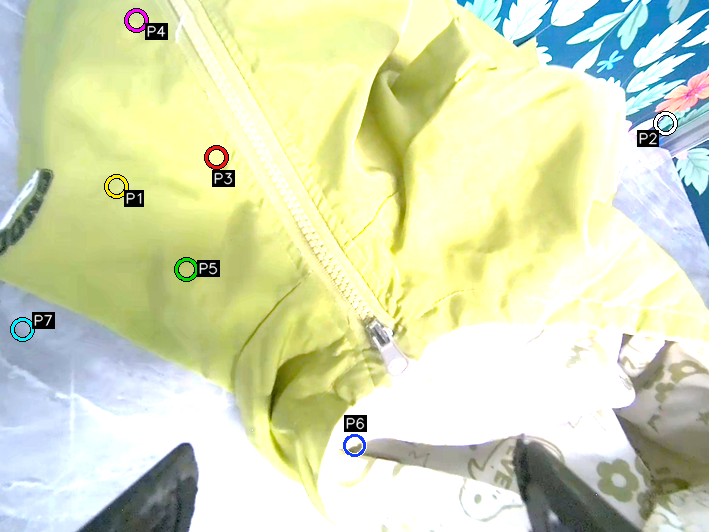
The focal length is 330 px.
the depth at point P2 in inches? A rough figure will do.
22 inches
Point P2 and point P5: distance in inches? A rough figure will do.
30 inches
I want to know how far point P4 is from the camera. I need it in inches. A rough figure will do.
6 inches
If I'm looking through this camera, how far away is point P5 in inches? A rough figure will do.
6 inches
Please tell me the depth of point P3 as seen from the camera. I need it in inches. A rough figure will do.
6 inches
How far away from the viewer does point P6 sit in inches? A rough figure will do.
6 inches
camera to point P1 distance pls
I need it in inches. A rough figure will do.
6 inches
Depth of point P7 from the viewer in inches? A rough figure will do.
6 inches
